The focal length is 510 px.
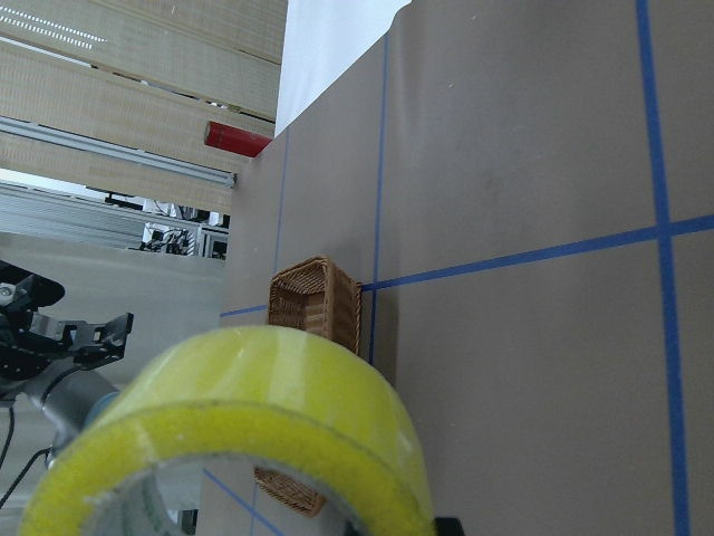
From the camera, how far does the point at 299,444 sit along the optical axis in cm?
10.8

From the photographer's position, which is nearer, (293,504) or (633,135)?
(633,135)

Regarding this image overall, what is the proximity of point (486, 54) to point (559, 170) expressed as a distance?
19.5 centimetres

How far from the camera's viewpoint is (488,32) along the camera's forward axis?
0.585 meters

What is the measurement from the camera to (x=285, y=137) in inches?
45.50

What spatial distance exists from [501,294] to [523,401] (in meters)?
0.104

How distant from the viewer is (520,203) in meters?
0.502

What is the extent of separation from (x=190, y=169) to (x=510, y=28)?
104.7 centimetres

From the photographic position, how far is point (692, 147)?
0.366 metres

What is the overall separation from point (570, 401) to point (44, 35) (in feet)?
6.204

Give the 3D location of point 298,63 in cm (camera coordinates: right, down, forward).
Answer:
(-15.1, -52.3, 132.6)

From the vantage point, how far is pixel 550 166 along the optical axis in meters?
0.476

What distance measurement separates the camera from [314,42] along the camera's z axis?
124.7cm

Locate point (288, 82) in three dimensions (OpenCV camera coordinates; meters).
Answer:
(-0.184, -0.492, 1.377)

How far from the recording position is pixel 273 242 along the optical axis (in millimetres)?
1116

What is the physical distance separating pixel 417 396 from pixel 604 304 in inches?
10.08

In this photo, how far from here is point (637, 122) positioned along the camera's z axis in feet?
1.333

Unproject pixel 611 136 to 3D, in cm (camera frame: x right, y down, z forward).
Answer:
(21.0, -10.7, 42.5)

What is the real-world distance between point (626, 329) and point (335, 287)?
384mm

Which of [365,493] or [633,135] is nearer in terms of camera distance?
[365,493]

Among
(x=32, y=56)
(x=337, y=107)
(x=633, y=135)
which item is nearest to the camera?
(x=633, y=135)

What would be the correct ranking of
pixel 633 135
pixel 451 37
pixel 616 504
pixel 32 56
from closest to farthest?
1. pixel 616 504
2. pixel 633 135
3. pixel 451 37
4. pixel 32 56

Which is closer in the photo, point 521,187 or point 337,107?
point 521,187
